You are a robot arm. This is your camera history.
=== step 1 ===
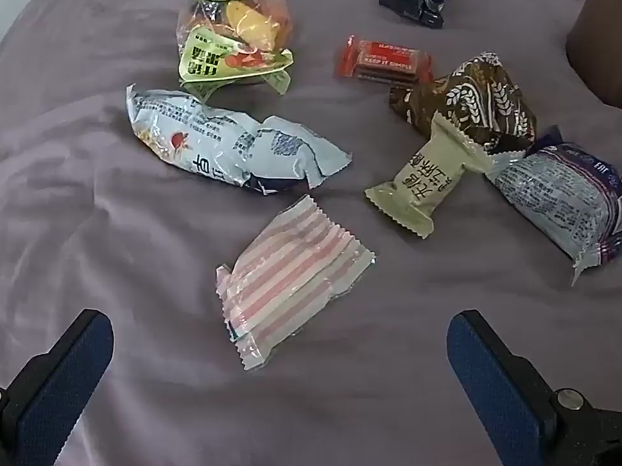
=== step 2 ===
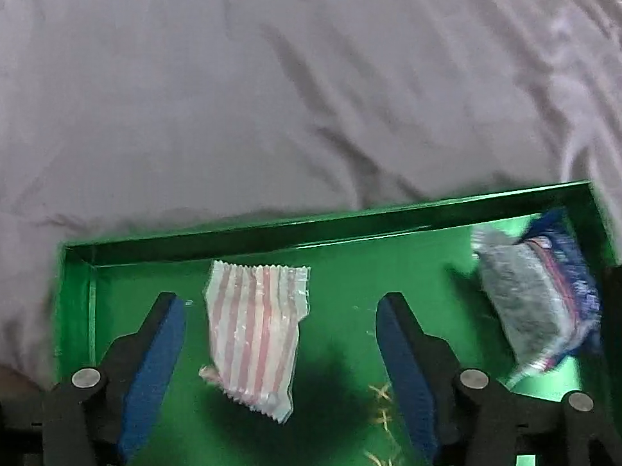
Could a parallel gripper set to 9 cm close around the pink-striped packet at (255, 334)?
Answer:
yes
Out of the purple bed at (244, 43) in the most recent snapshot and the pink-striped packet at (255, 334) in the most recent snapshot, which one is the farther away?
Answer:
The purple bed is further away.
